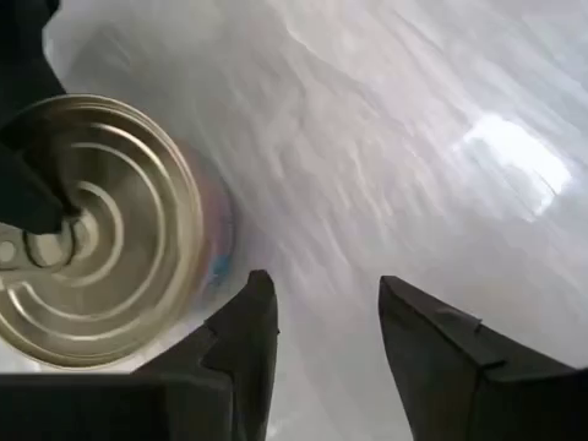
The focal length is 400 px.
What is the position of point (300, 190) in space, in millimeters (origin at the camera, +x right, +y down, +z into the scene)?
(3, -11, 151)

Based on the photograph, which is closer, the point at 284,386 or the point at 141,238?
the point at 141,238

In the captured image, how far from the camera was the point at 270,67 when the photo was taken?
160 mm

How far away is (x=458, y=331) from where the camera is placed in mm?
73

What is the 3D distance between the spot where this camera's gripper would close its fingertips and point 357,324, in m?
0.036

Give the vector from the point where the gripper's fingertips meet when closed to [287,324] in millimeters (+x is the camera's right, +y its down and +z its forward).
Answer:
(-13, 20, 40)

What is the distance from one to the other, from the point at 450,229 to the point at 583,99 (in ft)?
0.175

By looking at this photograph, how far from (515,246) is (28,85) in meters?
0.184

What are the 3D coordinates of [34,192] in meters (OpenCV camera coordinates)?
(-0.077, -0.008, 0.116)

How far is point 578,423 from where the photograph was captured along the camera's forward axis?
4.4cm

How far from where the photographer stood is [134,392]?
0.035 meters

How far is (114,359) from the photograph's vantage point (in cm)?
11.7

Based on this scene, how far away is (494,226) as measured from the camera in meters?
0.123

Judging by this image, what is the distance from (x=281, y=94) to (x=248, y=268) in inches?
2.77

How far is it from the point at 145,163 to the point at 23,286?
56 mm

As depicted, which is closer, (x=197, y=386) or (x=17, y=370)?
(x=197, y=386)

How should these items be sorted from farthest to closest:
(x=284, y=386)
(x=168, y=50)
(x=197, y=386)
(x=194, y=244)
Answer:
1. (x=168, y=50)
2. (x=284, y=386)
3. (x=194, y=244)
4. (x=197, y=386)

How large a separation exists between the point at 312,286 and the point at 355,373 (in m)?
0.034

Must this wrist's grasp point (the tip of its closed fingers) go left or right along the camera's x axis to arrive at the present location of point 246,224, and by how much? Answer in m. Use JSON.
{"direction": "left", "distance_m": 0.029}

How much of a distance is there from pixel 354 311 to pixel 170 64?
13.7 cm

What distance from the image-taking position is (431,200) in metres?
0.131

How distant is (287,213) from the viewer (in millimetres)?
152

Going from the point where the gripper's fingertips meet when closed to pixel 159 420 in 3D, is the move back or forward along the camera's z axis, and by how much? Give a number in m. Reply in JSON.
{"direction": "back", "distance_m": 0.071}

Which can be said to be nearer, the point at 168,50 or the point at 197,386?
the point at 197,386

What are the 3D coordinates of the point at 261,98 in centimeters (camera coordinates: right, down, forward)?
(-1.3, -5.0, 16.1)

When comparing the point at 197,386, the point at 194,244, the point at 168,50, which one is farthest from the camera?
the point at 168,50

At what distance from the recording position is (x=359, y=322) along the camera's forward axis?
138mm
